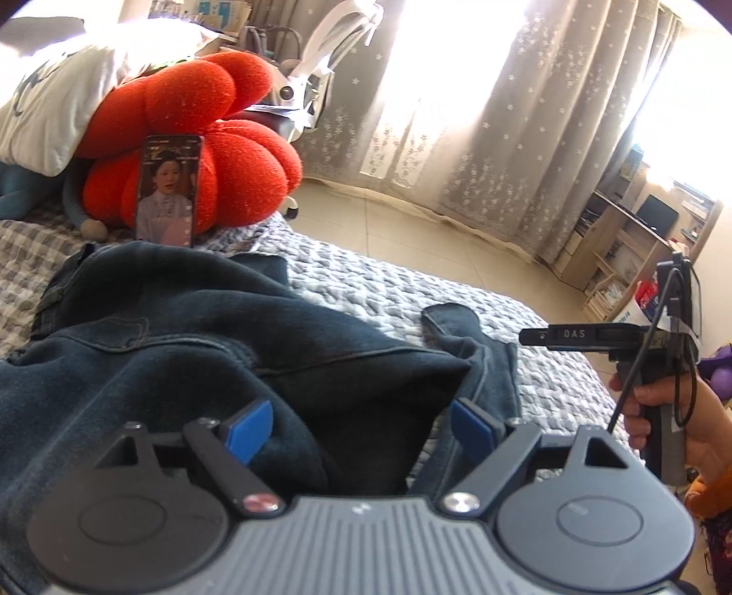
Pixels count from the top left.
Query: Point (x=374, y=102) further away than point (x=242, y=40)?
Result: Yes.
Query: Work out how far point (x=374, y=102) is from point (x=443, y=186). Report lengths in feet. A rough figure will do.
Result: roughly 2 ft
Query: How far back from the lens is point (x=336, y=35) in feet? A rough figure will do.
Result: 3 ft, roughly.
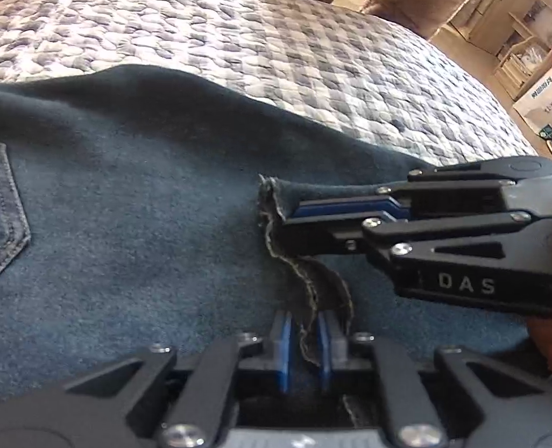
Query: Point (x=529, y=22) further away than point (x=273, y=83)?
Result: Yes.
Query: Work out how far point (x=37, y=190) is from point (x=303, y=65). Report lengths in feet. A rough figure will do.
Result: roughly 1 ft
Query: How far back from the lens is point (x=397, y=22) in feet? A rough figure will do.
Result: 2 ft, roughly.
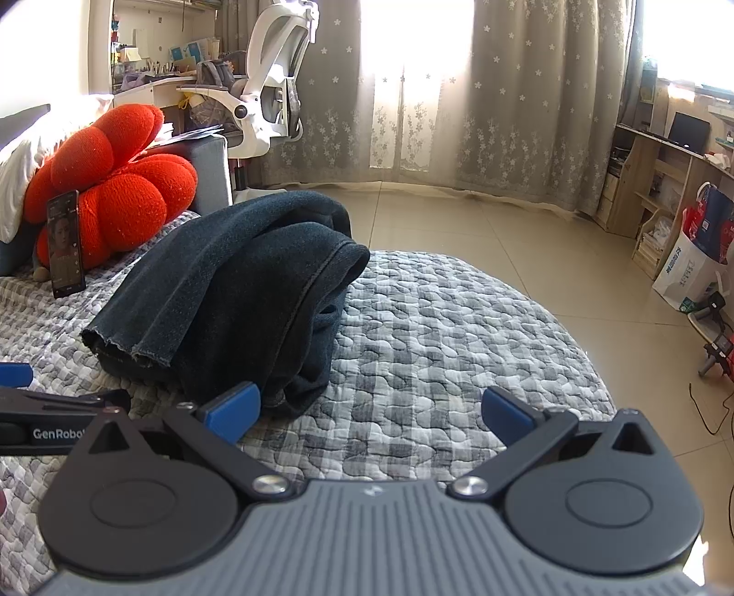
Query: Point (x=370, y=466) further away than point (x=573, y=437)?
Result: Yes.
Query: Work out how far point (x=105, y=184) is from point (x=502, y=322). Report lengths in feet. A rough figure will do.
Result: roughly 2 ft
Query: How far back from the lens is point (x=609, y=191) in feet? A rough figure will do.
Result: 6 ft, roughly.
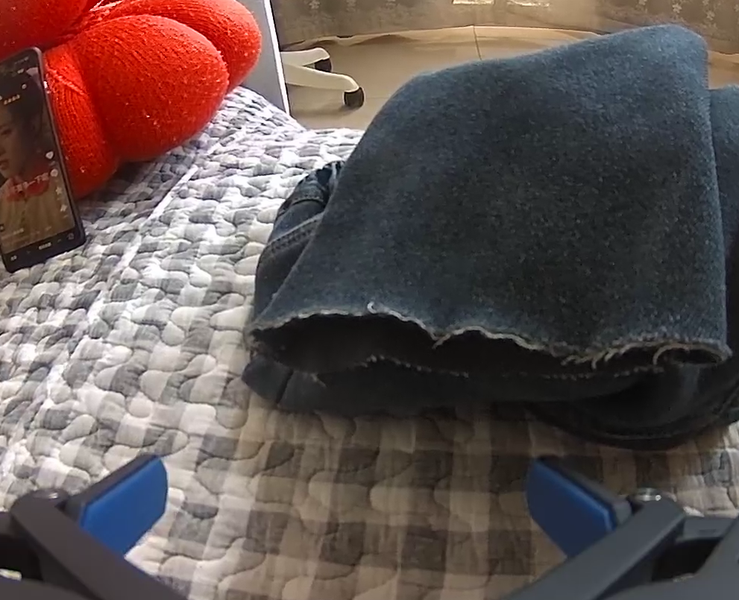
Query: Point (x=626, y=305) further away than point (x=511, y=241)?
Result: No.
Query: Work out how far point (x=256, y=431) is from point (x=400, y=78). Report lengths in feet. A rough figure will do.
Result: roughly 5 ft
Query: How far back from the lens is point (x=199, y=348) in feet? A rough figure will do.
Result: 1 ft, roughly.
